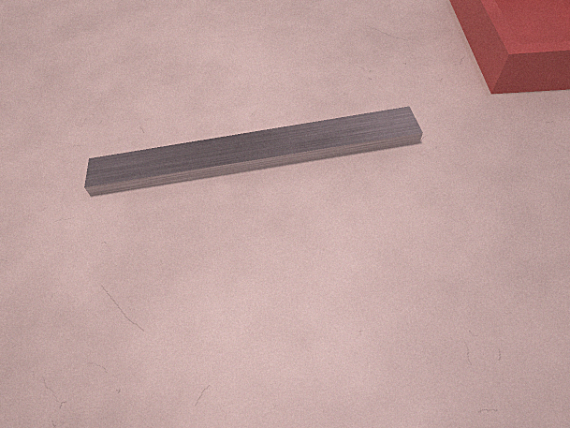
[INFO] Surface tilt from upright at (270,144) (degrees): 90 degrees
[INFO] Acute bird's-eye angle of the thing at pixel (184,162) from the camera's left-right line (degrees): 9 degrees
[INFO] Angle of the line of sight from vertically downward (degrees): 35 degrees
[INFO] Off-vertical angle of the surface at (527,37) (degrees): 90 degrees
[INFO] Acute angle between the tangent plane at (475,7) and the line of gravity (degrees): 0 degrees
